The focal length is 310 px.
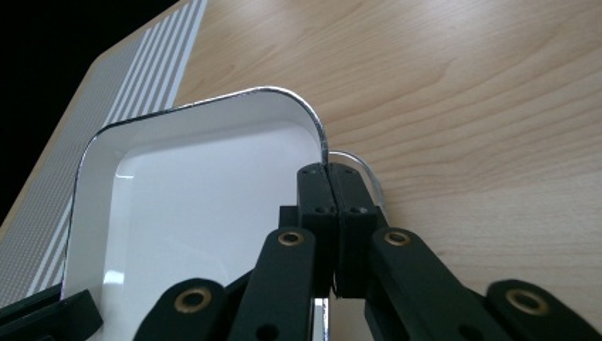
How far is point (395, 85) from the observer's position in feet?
0.633

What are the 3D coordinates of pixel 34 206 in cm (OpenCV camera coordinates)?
(-35.6, 4.9, 41.0)

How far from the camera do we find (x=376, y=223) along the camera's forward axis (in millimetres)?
75

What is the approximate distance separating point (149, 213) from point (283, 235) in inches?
5.34

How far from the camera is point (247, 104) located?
151mm

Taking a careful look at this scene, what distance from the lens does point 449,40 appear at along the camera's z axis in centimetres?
18.8

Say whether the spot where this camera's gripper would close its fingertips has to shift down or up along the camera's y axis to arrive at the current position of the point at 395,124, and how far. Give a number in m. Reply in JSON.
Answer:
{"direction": "up", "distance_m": 0.033}

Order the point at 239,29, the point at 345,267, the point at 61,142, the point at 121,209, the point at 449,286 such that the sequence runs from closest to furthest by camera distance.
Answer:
1. the point at 449,286
2. the point at 345,267
3. the point at 121,209
4. the point at 239,29
5. the point at 61,142

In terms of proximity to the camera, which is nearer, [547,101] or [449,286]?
[449,286]

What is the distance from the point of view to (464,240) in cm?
13.4

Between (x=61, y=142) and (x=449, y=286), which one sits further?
(x=61, y=142)

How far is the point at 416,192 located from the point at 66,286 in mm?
185

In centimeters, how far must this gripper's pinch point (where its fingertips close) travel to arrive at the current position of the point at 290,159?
4.7

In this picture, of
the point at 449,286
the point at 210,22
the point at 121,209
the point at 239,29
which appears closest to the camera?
the point at 449,286

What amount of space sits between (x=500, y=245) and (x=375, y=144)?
81 millimetres

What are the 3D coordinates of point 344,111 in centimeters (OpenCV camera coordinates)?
(2.9, -3.9, 20.5)

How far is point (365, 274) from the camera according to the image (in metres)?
0.077

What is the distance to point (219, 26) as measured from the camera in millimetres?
375

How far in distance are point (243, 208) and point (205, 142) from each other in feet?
0.161

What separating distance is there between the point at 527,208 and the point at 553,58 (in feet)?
0.261

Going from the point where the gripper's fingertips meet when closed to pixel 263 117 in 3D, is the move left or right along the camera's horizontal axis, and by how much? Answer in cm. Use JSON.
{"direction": "left", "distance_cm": 2.8}

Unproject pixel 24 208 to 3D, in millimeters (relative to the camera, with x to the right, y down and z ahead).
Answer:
(-384, 53, 427)

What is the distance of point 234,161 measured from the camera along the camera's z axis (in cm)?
16.8

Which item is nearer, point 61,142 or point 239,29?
point 239,29

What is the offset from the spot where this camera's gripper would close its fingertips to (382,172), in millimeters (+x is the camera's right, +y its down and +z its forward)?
(36, -5, 58)

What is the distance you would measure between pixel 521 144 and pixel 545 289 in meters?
0.063

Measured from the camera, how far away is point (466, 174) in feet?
0.482
